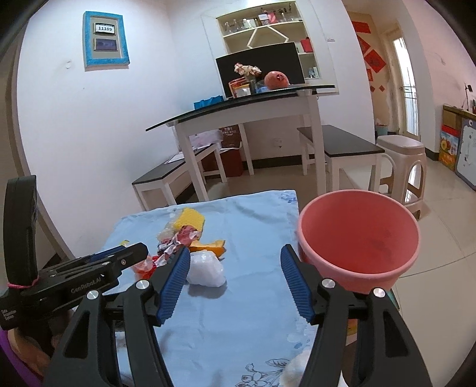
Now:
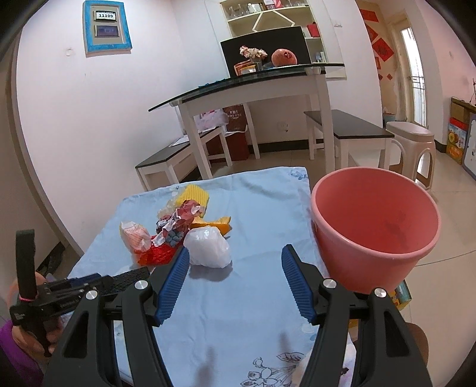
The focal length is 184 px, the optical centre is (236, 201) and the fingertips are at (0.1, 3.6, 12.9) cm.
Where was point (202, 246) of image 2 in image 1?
[200, 268]
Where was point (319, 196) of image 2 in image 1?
[306, 220]
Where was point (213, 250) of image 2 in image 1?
[209, 272]
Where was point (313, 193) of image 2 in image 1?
[300, 217]
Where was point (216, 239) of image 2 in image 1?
[211, 262]
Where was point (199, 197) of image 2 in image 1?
[196, 220]
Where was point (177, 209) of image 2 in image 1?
[176, 235]
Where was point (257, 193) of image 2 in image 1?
[249, 216]
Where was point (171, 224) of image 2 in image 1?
[172, 248]
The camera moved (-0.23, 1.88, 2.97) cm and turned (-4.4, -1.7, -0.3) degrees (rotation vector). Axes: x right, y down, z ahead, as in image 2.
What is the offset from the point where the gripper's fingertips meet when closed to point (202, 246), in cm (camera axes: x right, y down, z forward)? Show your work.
Match in image 1: (200, 268)
Lens distortion: small
With the camera's turn undone = (200, 268) rotated by (4.4, 1.7, 0.3) degrees = (206, 252)
Shift in y = 252 − 246 = 6 px, too small to triangulate
Depth ≈ 21.3 cm
Right of the camera ≈ -4.1 cm
Down from the camera ≈ 5.3 cm
Offset = (right, down, depth) − fingertips = (-4.1, 5.3, 21.3) − (0.1, 3.6, 12.9) = (-4.2, 1.7, 8.4) cm
Between the fingers? no
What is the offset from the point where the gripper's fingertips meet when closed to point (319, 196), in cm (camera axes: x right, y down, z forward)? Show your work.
Match in image 1: (306, 220)
Lens distortion: too large to triangulate
Depth ≈ 27.0 cm
Right of the camera ≈ 13.1 cm
Down from the camera ≈ -0.9 cm
Offset = (right, down, depth) − fingertips = (13.1, -0.9, 27.0) − (0.1, 3.6, 12.9) = (13.0, -4.5, 14.1) cm
Between the fingers? no
